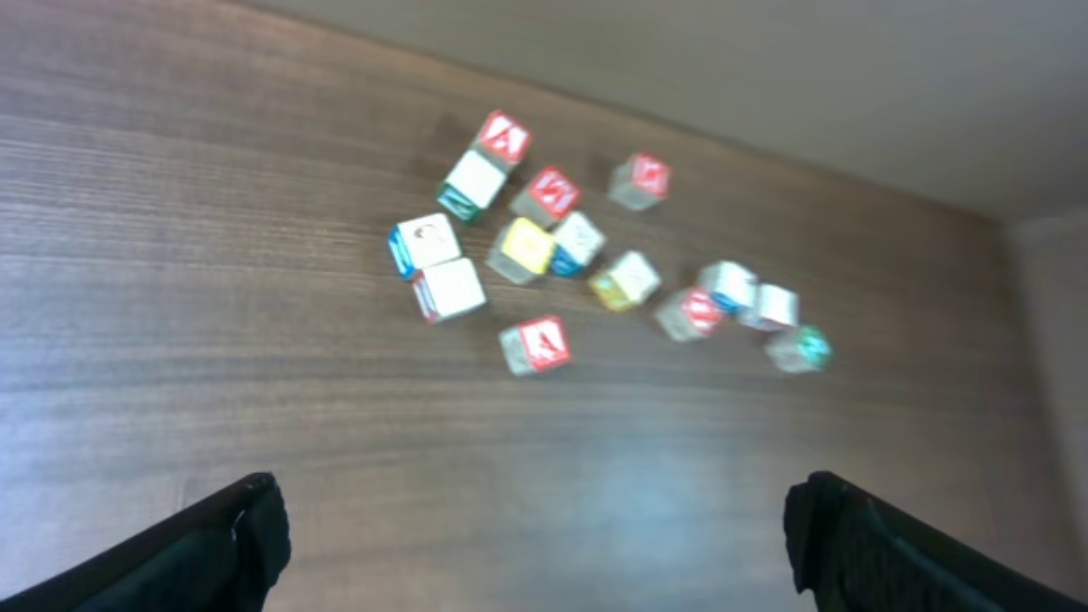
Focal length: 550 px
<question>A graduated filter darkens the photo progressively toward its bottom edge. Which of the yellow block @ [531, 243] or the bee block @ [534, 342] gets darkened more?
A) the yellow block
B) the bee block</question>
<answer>B</answer>
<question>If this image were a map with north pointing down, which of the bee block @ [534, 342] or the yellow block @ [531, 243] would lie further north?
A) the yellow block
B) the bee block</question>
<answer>B</answer>
